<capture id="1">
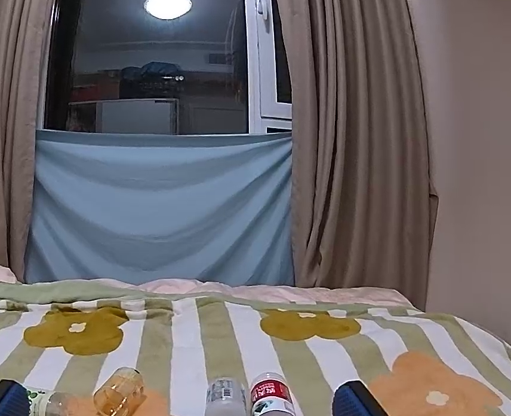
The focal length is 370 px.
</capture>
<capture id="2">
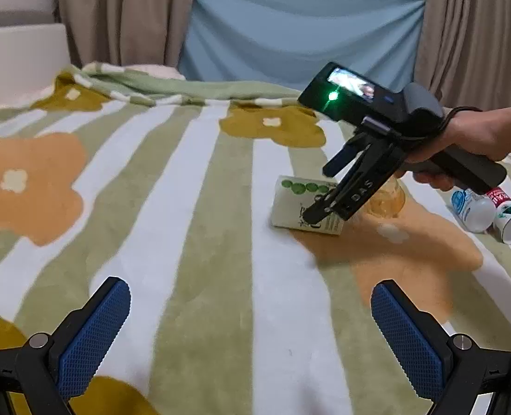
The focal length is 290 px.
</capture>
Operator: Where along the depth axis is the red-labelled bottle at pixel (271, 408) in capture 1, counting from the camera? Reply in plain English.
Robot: Maybe 0.42 meters.
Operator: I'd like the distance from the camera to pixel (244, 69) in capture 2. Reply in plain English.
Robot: It's roughly 1.10 meters from the lens.
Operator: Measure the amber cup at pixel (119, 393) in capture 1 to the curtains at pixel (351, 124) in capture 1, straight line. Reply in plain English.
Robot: Close to 1.31 meters.
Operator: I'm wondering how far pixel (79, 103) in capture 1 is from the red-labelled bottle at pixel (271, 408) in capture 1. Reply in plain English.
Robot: roughly 1.51 meters
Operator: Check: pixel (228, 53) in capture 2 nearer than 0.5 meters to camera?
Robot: no
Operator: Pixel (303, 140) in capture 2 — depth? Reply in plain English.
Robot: Maybe 0.55 meters.
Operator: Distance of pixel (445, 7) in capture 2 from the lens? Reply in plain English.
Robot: Maybe 0.83 meters.
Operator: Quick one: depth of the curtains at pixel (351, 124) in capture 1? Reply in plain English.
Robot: Roughly 1.45 meters.
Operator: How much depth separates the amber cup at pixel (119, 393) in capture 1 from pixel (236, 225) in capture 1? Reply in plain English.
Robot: My estimate is 1.01 meters.
